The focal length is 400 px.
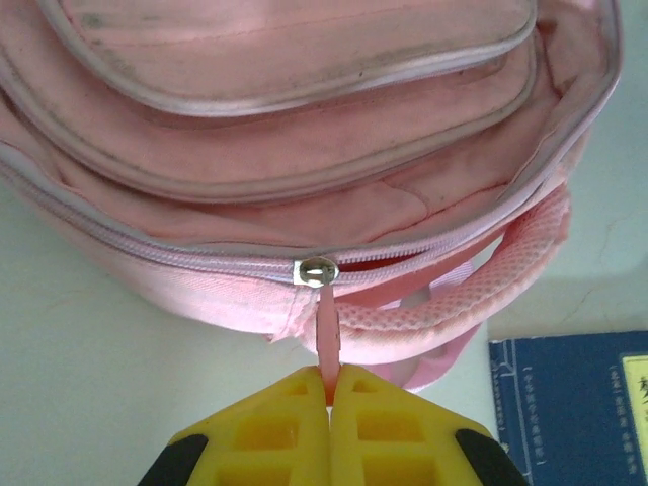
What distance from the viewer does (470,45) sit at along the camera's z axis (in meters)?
0.165

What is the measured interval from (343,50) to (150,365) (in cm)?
15.1

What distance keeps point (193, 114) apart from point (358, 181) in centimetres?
6.4

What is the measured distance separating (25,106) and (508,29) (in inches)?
7.62

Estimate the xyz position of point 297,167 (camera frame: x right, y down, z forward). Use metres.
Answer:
(-0.010, -0.027, 0.145)

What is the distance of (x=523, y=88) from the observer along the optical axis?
19.4cm

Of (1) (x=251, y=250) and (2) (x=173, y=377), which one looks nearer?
(1) (x=251, y=250)

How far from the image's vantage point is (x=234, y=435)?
6.4cm

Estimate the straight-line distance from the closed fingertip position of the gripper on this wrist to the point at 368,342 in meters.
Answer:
0.041

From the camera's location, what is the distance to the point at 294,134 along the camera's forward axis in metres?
0.149

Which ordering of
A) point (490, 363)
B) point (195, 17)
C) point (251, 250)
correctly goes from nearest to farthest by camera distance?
1. point (251, 250)
2. point (195, 17)
3. point (490, 363)

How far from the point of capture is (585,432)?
0.216 metres

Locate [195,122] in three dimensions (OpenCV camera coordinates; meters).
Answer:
(-0.045, -0.042, 0.139)

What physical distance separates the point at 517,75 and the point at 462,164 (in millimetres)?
67

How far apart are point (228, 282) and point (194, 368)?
7.6cm

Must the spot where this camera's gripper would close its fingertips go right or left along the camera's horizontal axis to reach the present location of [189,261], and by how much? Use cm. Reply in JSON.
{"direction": "left", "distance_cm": 4.0}

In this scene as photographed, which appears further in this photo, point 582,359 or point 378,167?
point 582,359

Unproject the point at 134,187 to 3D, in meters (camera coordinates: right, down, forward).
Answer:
(-0.063, -0.017, 0.130)

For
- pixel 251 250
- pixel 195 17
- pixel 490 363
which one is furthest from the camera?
pixel 490 363

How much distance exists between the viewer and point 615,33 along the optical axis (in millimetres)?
204

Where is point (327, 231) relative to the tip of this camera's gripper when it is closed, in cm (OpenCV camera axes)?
(-0.1, -3.8, 5.2)

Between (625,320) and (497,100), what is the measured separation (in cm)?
18.0

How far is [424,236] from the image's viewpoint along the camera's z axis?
12.8 cm

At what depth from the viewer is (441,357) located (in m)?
0.208

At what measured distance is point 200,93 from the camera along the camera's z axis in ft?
0.432

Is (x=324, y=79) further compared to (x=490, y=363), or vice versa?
(x=490, y=363)

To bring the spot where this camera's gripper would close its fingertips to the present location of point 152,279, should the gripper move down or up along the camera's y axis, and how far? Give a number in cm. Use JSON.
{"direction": "up", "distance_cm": 2.3}
